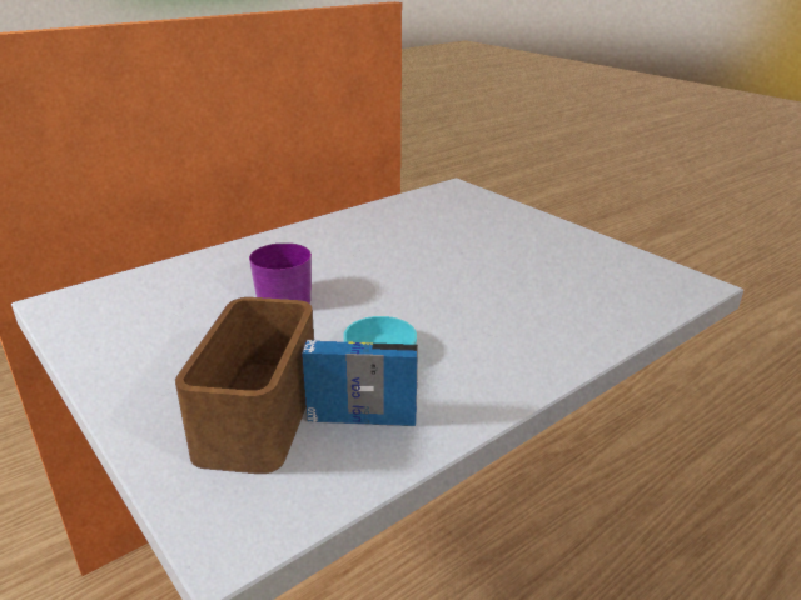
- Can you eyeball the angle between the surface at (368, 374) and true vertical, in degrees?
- approx. 0°
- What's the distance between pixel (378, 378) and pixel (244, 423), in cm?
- approx. 11.7 cm
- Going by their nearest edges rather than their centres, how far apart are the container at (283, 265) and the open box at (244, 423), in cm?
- approx. 9.7 cm
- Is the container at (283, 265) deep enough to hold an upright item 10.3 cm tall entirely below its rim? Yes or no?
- no
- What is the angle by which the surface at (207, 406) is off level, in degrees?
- approx. 90°
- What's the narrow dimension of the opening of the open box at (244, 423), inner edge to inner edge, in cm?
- approx. 6.7 cm
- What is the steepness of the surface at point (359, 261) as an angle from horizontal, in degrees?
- approx. 0°
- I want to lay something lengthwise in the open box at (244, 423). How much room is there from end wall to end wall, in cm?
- approx. 13.3 cm
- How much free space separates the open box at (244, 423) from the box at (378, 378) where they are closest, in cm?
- approx. 0.5 cm
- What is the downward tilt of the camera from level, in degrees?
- approx. 30°
